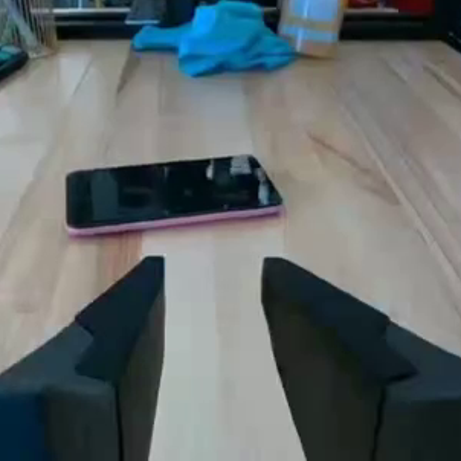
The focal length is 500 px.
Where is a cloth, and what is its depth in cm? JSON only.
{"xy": [225, 41], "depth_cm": 59.5}
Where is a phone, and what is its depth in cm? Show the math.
Position in the image: (130, 199)
Edge pixels: (66, 205), (272, 183)
Span in pixels = sqrt((272 - 66)^2 + (205 - 183)^2) = 207 px
Physical span ≈ 15.5 cm
Depth = focal length * physical span / span in pixels = 500 * 15.5 / 207 = 37.4 cm
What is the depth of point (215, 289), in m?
0.294
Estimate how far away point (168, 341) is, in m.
0.263
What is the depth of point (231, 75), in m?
0.583
